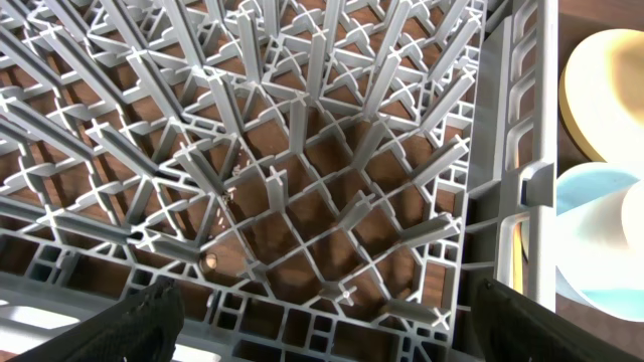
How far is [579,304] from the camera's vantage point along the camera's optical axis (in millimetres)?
275

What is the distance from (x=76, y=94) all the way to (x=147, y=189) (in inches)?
4.62

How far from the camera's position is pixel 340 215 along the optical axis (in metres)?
0.259

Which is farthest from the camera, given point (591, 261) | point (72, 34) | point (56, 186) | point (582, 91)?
point (582, 91)

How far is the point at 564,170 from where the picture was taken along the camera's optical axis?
31.0cm

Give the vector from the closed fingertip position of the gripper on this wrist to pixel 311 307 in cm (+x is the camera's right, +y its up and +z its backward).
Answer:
(-0.9, -6.1, -15.0)

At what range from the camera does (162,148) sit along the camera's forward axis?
0.269m

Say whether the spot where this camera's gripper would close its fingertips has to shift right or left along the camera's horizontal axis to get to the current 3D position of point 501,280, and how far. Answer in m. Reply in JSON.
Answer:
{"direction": "right", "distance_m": 0.117}

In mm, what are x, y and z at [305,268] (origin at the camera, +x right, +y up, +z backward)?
(-16, -69, -258)

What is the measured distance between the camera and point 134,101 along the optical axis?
0.290m

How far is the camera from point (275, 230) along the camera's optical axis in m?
0.264

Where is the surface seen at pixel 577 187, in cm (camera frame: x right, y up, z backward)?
(21.0, -0.5, -26.9)

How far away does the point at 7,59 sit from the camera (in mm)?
281

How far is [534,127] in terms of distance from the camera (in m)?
0.216

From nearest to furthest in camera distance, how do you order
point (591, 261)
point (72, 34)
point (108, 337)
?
point (108, 337), point (591, 261), point (72, 34)

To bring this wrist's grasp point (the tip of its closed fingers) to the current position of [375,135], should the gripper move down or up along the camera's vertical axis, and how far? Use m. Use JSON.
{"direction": "up", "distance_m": 0.065}

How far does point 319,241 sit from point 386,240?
56 millimetres

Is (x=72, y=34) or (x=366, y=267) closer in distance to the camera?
(x=366, y=267)

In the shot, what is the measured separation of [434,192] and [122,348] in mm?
251

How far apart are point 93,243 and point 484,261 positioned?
0.959 ft

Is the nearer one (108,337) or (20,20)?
(108,337)

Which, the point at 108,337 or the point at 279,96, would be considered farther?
the point at 279,96

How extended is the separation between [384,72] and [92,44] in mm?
267

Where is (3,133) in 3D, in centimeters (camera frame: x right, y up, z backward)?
(-24.5, 3.7, -24.7)

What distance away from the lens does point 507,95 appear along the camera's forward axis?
0.262 metres

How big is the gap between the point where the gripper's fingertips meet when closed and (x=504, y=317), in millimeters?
48

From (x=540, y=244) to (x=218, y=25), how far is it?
0.321 m
